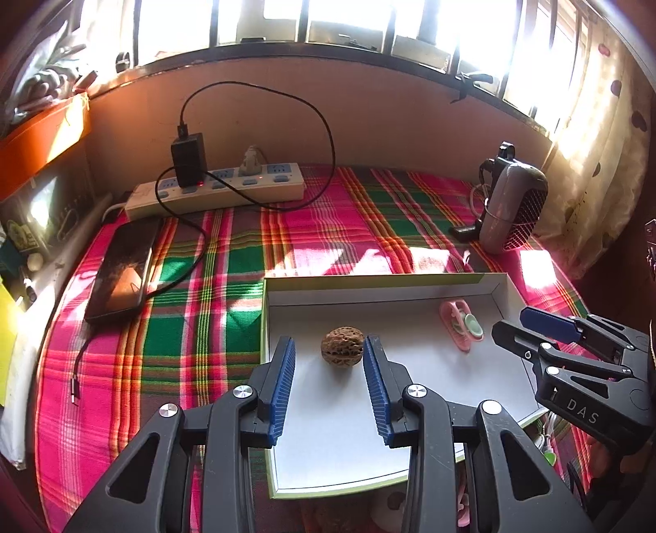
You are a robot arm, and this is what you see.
How far from the camera would you say the point at (x=272, y=333) is in inches?
Answer: 7.4
Guess how far the point at (x=518, y=136) is from the lens. (Unit: inches)
Answer: 15.8
Tell which is farther away: the point at (x=498, y=168) or the point at (x=329, y=364).
Answer: point at (x=498, y=168)
Checking: how far is the point at (x=329, y=364) from the point at (x=456, y=383) in inches?
Answer: 4.2
Between the point at (x=459, y=428) and the point at (x=456, y=383), which is nearer the lens?
Answer: point at (x=459, y=428)
